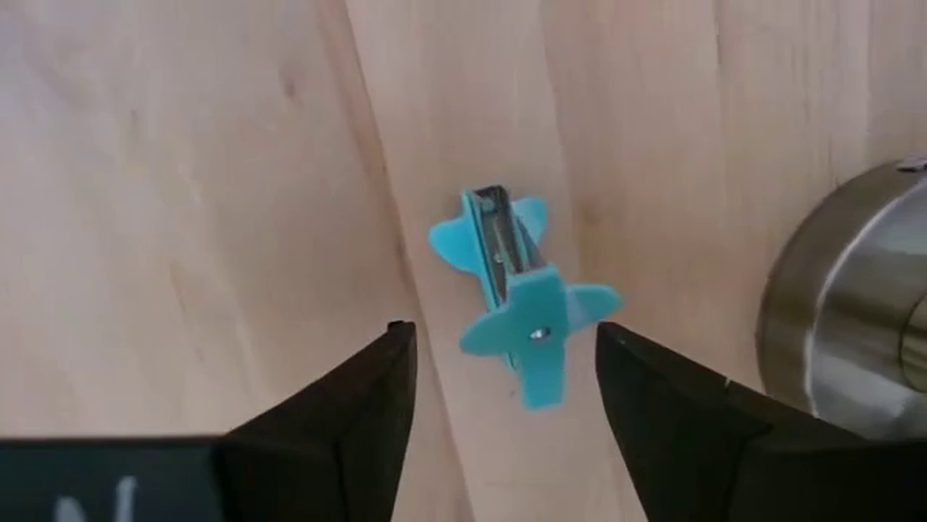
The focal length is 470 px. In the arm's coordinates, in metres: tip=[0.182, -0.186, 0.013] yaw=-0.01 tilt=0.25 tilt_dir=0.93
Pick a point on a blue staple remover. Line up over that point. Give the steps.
Blue staple remover: at (517, 296)
Where the gripper would land: (510, 347)
Offset right in the image ≈ -0.003 m
Offset up in the image ≈ 0.016 m
Image right, in the arm's axes = (cos(yaw), sin(yaw)) = (cos(-0.01), sin(-0.01)) = (1.000, -0.010)
Image up, in the arm's axes = (-sin(yaw), cos(yaw)) = (0.010, 1.000)
Move = offset right · image right + offset up · image up = -0.003 · (1.000, -0.010) + 0.016 · (0.010, 1.000) = (-0.003, 0.016) m
Target = tip + move = (0.182, -0.186) + (-0.003, 0.016) = (0.179, -0.170) m
Length of the move = √((-0.003)² + 0.016²) = 0.016 m
Lined up before the move (within 0.02 m)? 0.016 < 0.02, so yes
